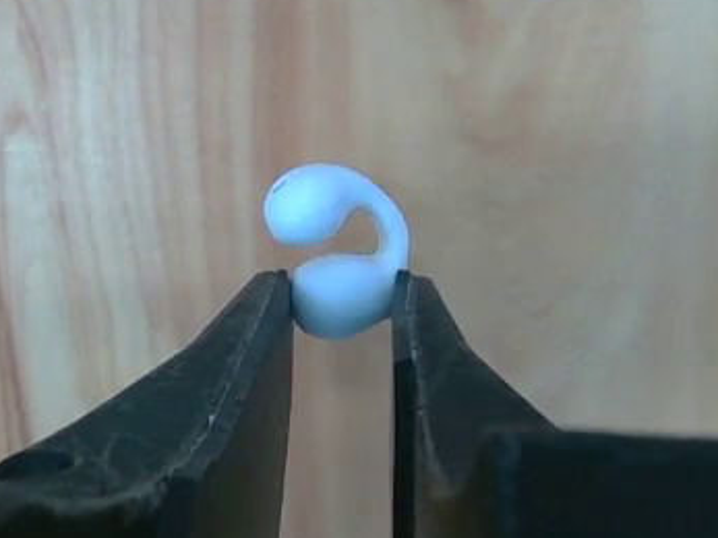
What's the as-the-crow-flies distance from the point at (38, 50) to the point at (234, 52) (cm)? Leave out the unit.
3.7

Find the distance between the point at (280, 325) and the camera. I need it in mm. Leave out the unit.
122

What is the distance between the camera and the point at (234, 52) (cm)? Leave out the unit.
16.7

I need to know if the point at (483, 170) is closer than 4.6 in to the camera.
no

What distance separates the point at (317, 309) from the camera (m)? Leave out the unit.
0.137

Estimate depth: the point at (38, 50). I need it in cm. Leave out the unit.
16.5

